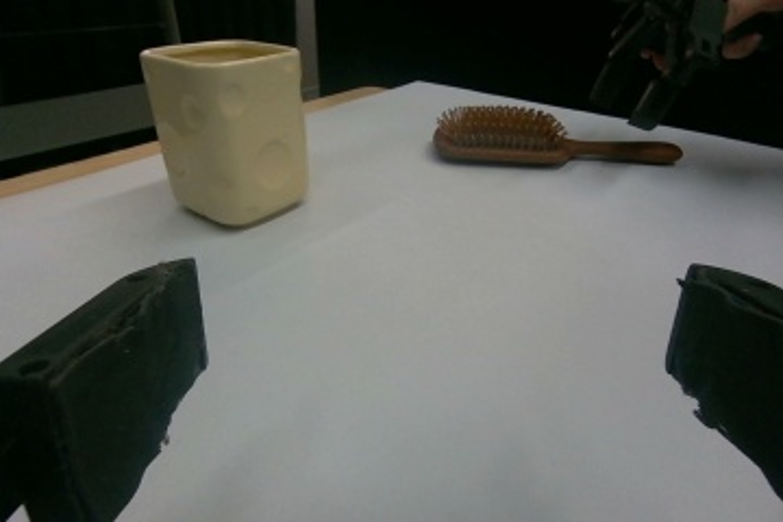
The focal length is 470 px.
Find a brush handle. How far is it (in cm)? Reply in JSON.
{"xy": [662, 153], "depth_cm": 45.5}
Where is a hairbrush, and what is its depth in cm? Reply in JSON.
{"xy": [486, 133], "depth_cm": 44.3}
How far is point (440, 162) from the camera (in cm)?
45.4
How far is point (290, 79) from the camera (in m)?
0.311
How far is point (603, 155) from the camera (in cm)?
46.1
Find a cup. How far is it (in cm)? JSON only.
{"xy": [222, 85], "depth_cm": 27.6}
